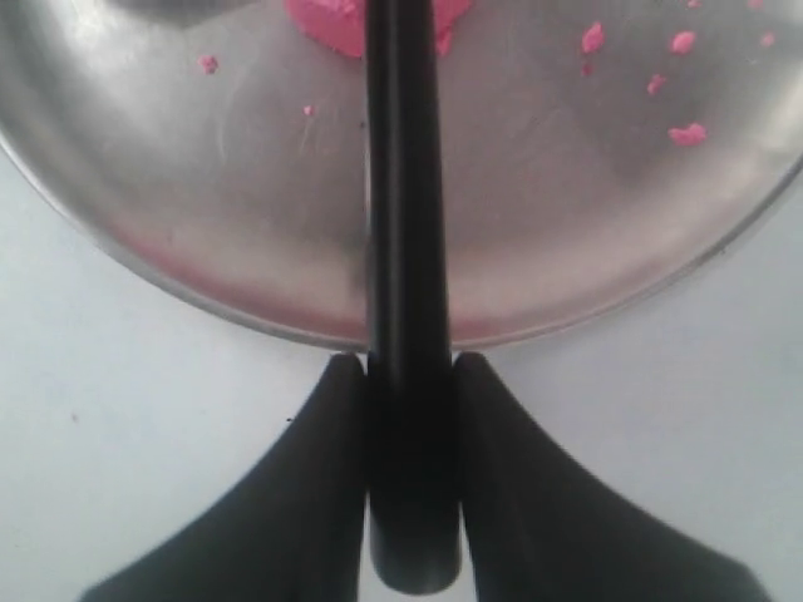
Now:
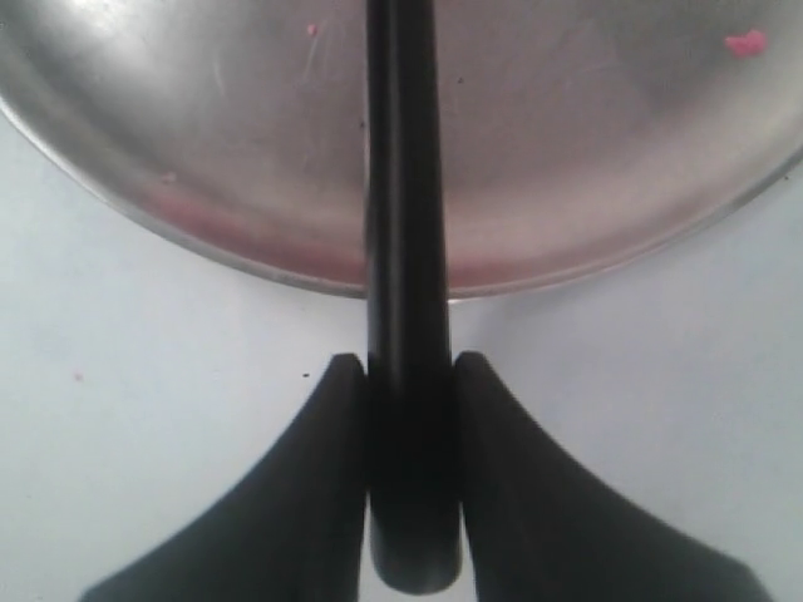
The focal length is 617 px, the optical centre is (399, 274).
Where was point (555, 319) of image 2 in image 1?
[523, 373]
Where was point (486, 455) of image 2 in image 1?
on the gripper
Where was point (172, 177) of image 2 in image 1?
[174, 236]
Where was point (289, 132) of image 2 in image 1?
[284, 198]
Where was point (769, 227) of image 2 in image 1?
[711, 294]
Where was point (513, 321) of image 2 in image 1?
hidden
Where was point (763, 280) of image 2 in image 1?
[707, 341]
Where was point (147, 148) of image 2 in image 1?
[152, 209]
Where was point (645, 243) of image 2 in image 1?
[603, 306]
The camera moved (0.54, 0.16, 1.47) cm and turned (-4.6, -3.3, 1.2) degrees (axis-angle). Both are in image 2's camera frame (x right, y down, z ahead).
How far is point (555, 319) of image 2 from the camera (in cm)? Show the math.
Same point in image 1: (523, 373)
Lens distortion: small
Corrected for the turn = (523, 373) rotated by (4.6, 3.3, -1.2) degrees = (561, 321)
Parallax in x = 561 - 555 = 6 px, too small to triangulate
Depth by eye ~ 16.8 cm
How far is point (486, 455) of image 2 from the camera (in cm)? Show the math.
Same point in image 1: it moves with the camera, so can't triangulate
Depth by eye ~ 8.3 cm
